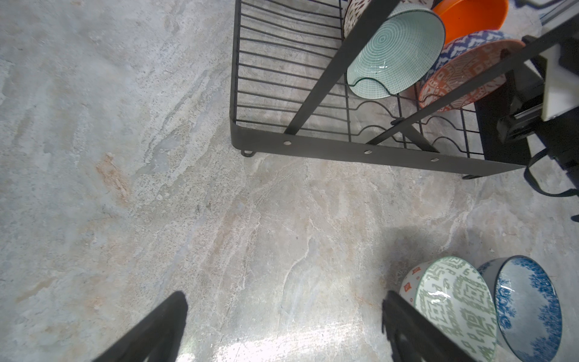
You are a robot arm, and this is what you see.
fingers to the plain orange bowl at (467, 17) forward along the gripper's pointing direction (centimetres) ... 30
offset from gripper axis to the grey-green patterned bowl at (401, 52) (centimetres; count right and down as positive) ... [16, -12]
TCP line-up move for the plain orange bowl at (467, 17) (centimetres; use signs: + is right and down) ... [27, -16]
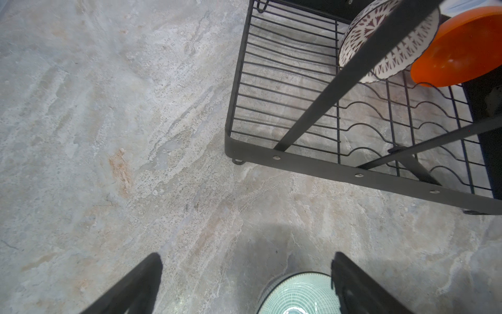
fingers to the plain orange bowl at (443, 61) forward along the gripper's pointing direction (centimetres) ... 26
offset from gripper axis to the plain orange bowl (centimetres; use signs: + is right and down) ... [32, -9]
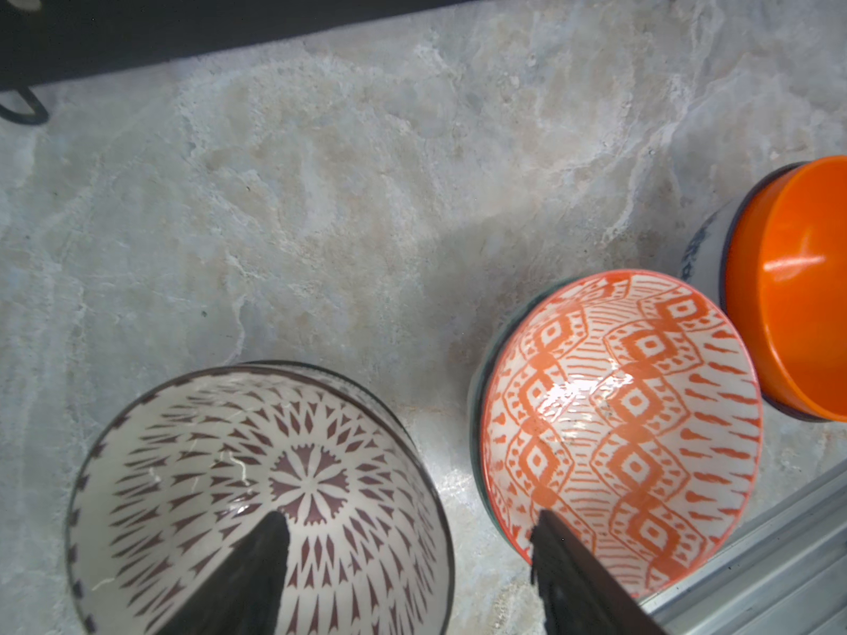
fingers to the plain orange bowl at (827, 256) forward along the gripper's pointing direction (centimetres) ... 12
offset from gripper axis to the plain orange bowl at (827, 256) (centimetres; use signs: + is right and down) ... [22, -3]
